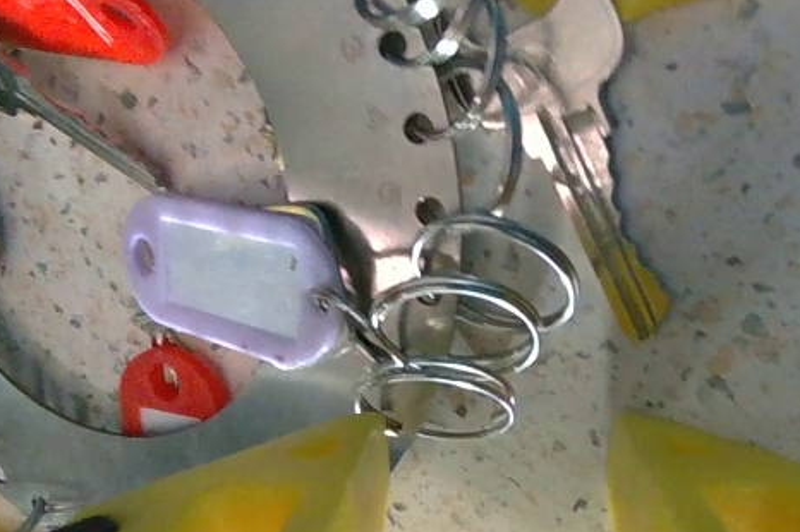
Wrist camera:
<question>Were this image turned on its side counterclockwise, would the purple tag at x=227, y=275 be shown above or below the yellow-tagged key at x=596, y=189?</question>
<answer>Below.</answer>
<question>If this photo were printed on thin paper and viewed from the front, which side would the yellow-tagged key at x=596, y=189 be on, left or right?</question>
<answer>Right.</answer>
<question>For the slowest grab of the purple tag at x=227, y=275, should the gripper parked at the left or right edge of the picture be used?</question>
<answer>Right.</answer>
